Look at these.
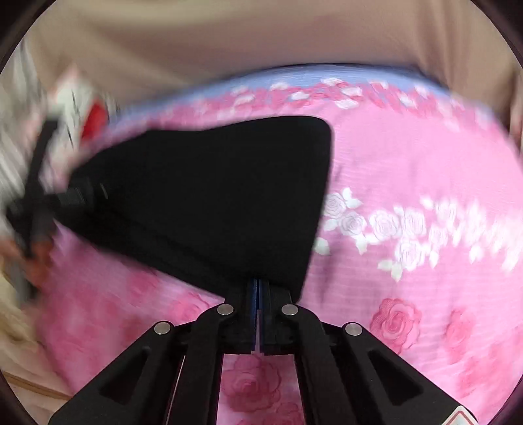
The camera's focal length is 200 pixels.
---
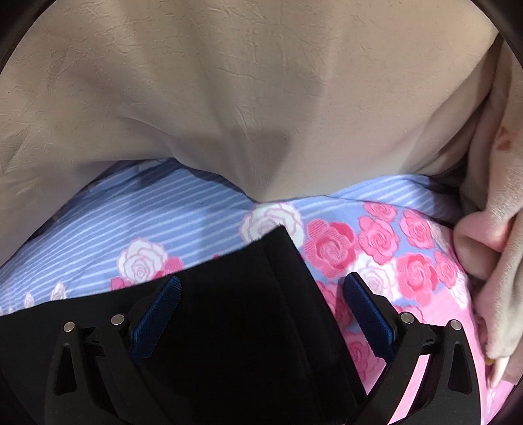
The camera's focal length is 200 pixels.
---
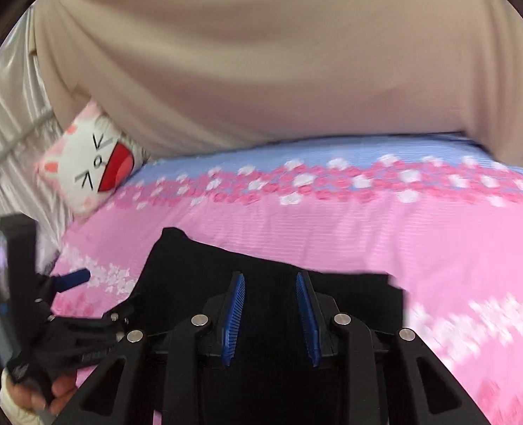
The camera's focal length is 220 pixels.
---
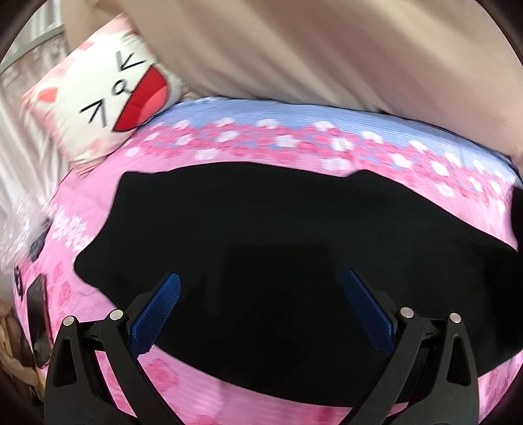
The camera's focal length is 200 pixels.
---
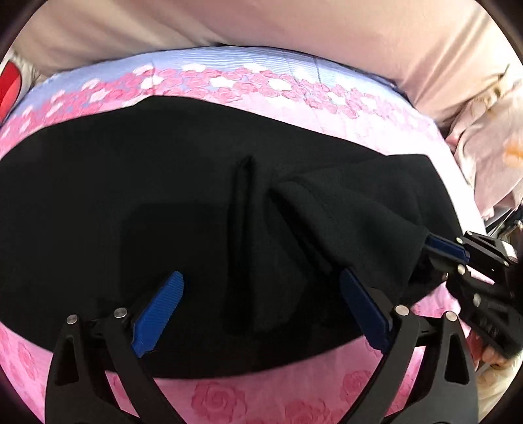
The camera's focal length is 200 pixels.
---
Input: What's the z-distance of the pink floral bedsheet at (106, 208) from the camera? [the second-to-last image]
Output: 25.9 cm
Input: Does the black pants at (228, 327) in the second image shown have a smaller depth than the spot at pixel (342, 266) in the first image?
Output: yes
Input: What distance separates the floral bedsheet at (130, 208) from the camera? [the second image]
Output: 15.7 cm
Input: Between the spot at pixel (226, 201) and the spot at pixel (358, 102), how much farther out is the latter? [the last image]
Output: 17.0 cm
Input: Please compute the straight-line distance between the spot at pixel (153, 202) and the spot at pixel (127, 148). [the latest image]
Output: 6.0 cm
